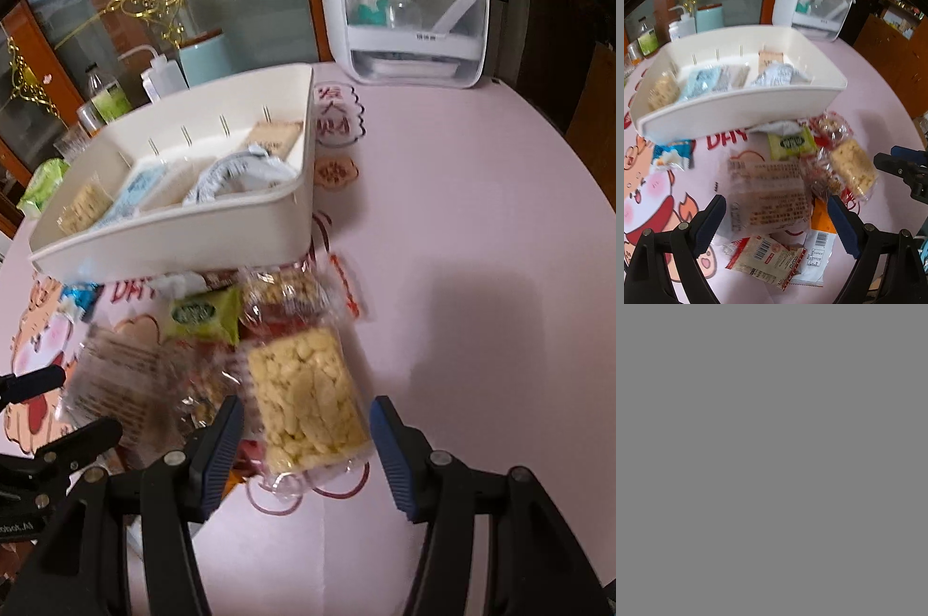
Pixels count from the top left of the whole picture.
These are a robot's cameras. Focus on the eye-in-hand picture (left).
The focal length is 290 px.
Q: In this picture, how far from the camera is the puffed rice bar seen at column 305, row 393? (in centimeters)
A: 15.6 cm
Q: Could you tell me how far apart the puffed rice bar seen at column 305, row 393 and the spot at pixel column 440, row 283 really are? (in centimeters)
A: 13.1 cm
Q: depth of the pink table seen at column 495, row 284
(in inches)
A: 7.8 in
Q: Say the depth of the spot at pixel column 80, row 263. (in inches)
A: 8.1 in
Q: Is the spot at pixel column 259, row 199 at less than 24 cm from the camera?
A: yes
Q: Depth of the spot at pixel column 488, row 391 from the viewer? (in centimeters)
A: 16.7 cm
